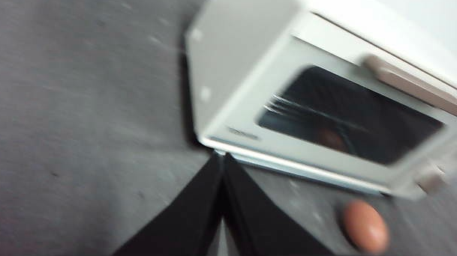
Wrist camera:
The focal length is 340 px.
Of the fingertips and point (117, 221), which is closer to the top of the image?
The fingertips

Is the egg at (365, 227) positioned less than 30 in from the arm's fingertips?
Yes

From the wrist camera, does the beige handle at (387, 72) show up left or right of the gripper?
Right

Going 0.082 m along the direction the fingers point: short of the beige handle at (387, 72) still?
Yes

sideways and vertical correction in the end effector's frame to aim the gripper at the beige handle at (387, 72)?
5.3 in right, 0.9 in down

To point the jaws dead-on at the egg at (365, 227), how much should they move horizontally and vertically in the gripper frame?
6.5 in right, 9.0 in down

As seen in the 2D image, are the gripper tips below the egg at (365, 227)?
No

